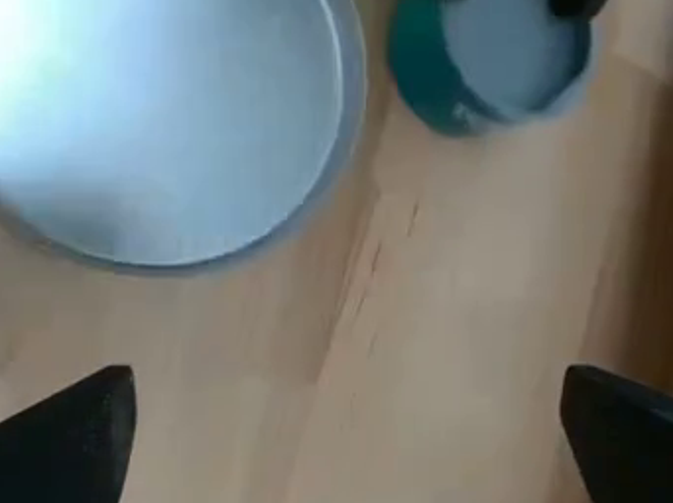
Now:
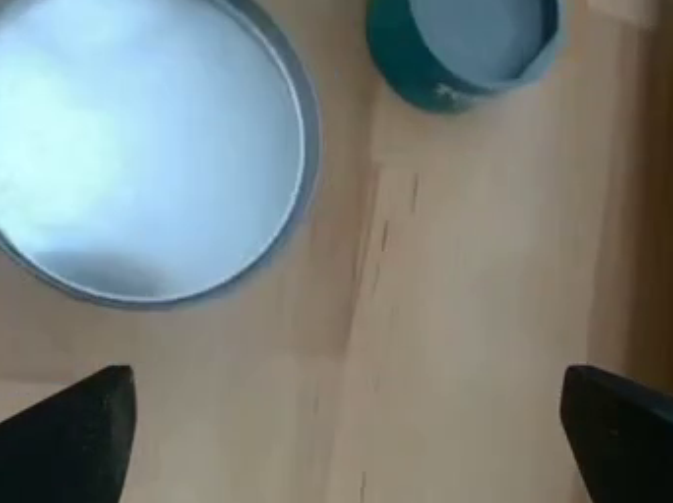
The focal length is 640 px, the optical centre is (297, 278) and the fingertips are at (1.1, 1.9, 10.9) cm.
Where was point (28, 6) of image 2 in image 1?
out of view
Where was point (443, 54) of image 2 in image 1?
[467, 71]
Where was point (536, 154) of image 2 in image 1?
[544, 194]
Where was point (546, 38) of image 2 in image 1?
[573, 74]
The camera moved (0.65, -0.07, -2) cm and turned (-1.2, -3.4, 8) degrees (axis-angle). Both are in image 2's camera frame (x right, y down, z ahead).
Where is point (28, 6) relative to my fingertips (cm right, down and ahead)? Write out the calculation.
Same point in image 1: out of view, so can't triangulate
Depth by eye ≈ 11.7 cm
Right of the camera = (x − centre x) × depth ÷ focal length = (28 − 297) × 11.7 ÷ 640 = -4.9 cm
Down from the camera = (y − centre y) × depth ÷ focal length = (6 − 278) × 11.7 ÷ 640 = -5.0 cm
From the fingertips = (right, down, depth) − fingertips = (-4.9, -5.0, 11.7) − (1.1, 1.9, 10.9) = (-6.0, -6.9, 0.8) cm
Is that point where the fingertips would close? no
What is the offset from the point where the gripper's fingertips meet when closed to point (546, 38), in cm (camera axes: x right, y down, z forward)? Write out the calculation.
Same point in image 1: (573, 74)
Lens distortion: small
With the camera's turn undone = (573, 74) rotated by (1.2, 3.4, -8) degrees = (588, 13)
Shift in x = 588 − 546 = 42 px
Pixels from centre = 588 − 297 = 291 px
Depth = (focal length × move right − pixels from centre × move ahead) ÷ shift = (640 × 0.65 − 291 × (-2)) ÷ 42 = (416 − (-582)) ÷ 42 = 998 ÷ 42 = 23.8 cm
Right of the camera = (x − centre x) × depth ÷ focal length = (546 − 297) × 23.8 ÷ 640 = 9.3 cm
Down from the camera = (y − centre y) × depth ÷ focal length = (38 − 278) × 23.8 ÷ 640 = -8.9 cm
From the fingertips = (right, down, depth) − fingertips = (9.3, -8.9, 23.8) − (1.1, 1.9, 10.9) = (8.2, -10.8, 12.9) cm
Is that point where the fingertips would close? no
